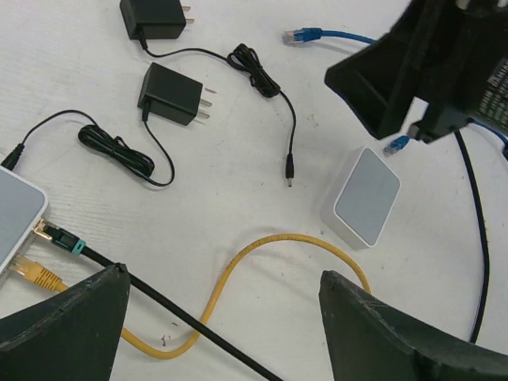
<question>With a dark bar growing down from the image's top, would the yellow plug at 35,272 stay uncovered longer than the black plug at 170,93?</question>
<answer>Yes.</answer>
<question>Going to the black plug at 170,93 after the yellow plug at 35,272, would the gripper head left or right?</question>
<answer>Right.</answer>
<question>Sliding a ruler held flat across the picture from its bottom edge upward, which of the black plug at 170,93 or the yellow plug at 35,272 does the ruler reach first?</question>
<answer>The yellow plug.</answer>
<question>If columns are counted from the image's right edge, is the yellow plug at 35,272's column number minus the black plug at 170,93's positive or negative?</question>
<answer>Positive.</answer>
